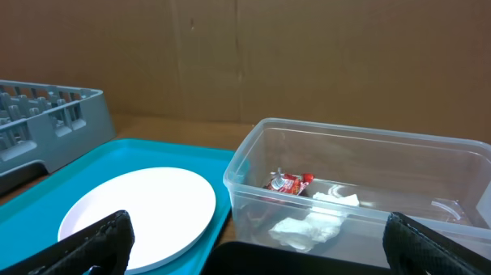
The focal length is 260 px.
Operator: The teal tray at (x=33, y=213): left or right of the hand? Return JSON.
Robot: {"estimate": "left"}
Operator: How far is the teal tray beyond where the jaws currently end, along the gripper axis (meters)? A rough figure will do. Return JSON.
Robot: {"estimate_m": 0.20}
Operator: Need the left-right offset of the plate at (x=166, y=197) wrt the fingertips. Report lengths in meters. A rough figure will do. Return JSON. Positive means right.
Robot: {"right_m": -0.13}
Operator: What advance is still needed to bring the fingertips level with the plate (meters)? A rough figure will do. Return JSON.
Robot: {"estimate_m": 0.23}
